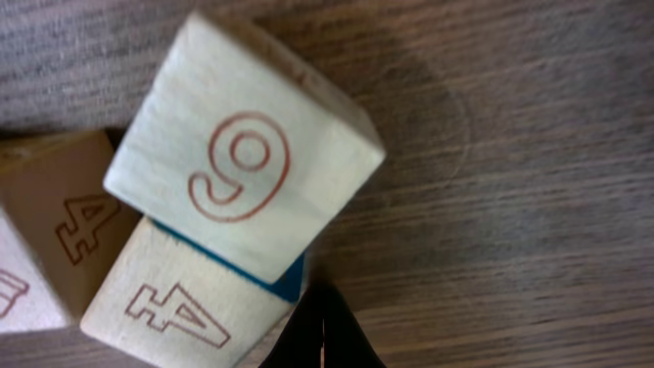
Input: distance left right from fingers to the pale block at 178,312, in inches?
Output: left by 1.0 in
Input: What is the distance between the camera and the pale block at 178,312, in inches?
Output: about 2.4 in
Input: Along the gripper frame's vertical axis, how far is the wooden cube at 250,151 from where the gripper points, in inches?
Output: up by 2.2 in
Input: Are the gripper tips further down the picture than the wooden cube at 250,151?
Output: yes
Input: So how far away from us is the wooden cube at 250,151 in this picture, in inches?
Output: about 1.9 in
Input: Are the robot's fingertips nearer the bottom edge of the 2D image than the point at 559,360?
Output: no
